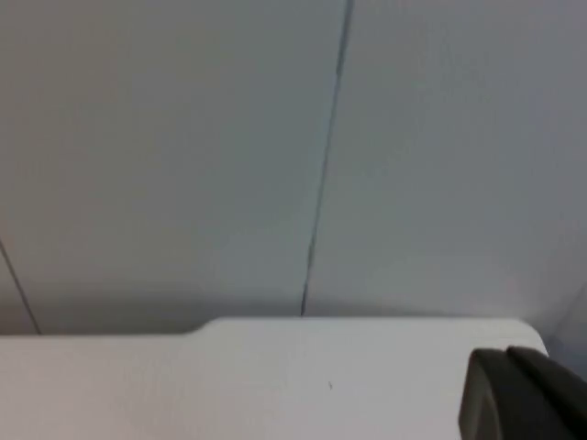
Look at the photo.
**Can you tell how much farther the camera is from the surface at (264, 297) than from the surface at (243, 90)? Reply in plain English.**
24.0 centimeters, approximately.

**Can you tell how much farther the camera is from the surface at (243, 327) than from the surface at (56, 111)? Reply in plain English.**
20.5 centimeters, approximately.

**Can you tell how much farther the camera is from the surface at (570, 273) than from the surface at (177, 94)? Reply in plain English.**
20.3 centimeters, approximately.

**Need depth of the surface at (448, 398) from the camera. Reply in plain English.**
Looks like 75.2 centimeters.

